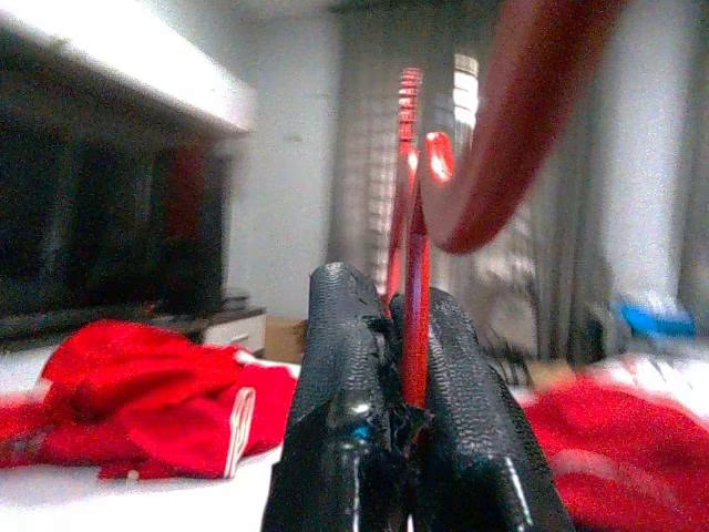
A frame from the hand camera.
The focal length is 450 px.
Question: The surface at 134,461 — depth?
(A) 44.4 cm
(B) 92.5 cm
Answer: A

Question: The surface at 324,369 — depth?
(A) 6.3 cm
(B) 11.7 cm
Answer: A

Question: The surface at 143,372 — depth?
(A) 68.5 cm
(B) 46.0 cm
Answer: B

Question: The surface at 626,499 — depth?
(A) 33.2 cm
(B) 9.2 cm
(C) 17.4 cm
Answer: A

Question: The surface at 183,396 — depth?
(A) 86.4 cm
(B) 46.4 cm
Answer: B

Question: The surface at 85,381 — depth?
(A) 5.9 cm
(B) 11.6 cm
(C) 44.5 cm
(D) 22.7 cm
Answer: C

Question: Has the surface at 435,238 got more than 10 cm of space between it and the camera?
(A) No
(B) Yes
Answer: A

